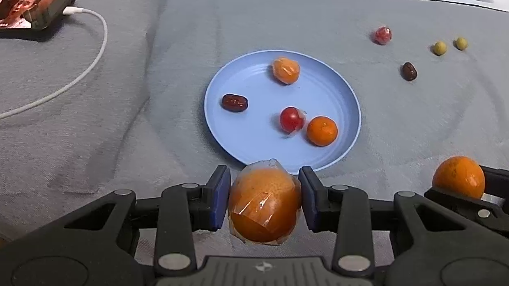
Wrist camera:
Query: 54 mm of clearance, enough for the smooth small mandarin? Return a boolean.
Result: true
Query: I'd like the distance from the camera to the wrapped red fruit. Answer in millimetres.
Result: 493
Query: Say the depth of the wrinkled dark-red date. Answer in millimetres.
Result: 375
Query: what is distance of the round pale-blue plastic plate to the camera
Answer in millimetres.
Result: 423
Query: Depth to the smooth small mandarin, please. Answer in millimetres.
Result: 353
